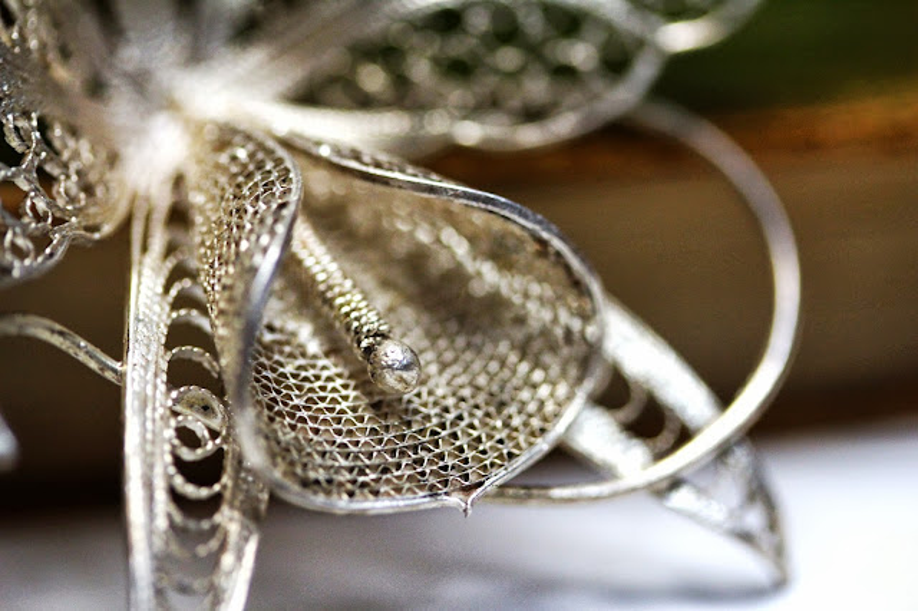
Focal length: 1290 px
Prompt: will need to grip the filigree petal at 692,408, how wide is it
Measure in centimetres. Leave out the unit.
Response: 0.5

